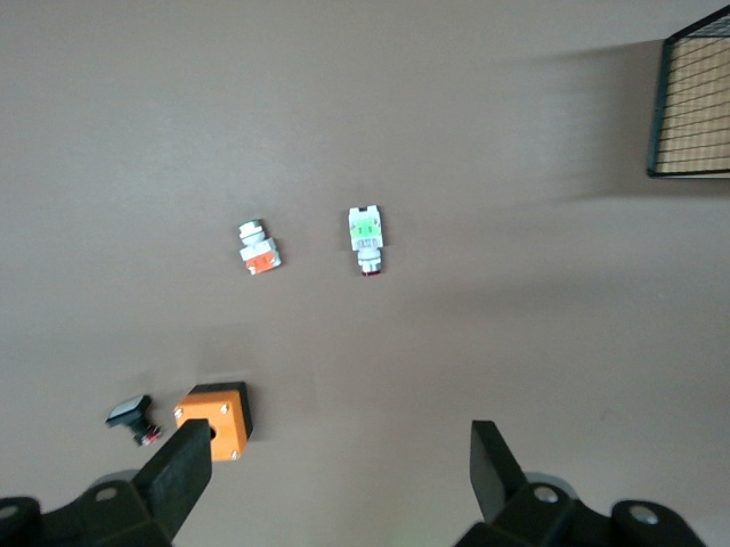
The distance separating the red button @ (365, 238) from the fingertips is 38.2 centimeters.
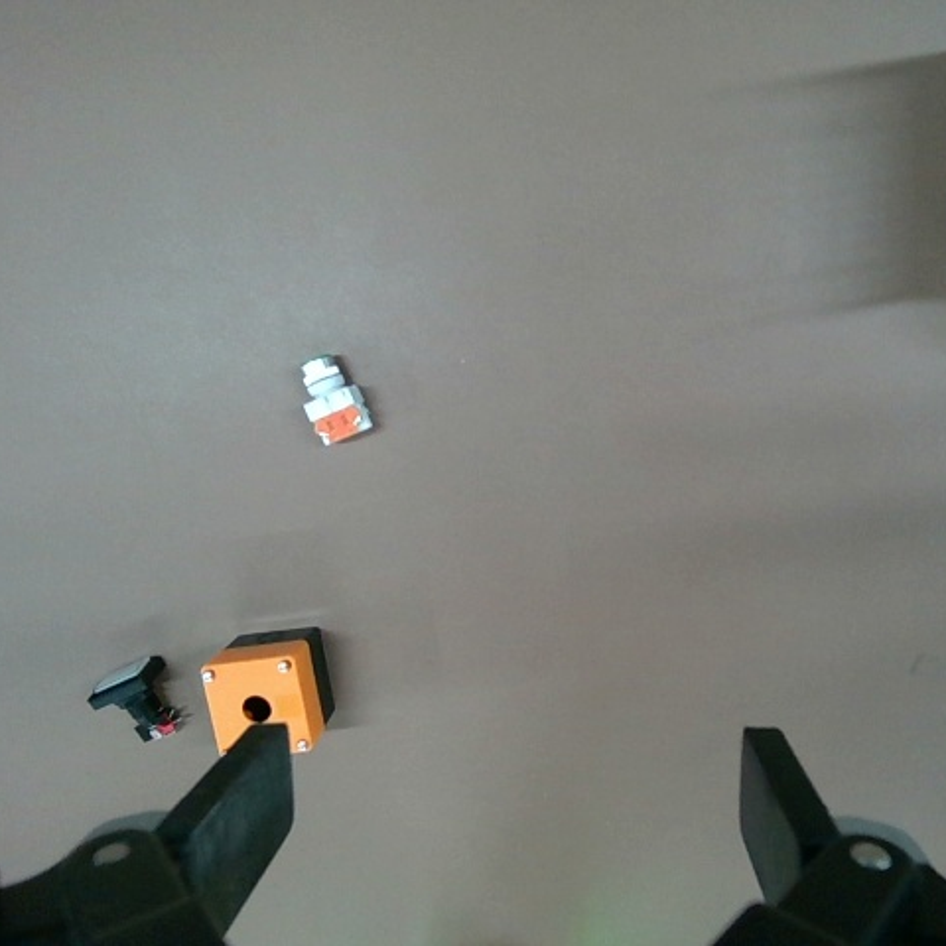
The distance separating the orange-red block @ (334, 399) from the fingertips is 44.7 centimeters.
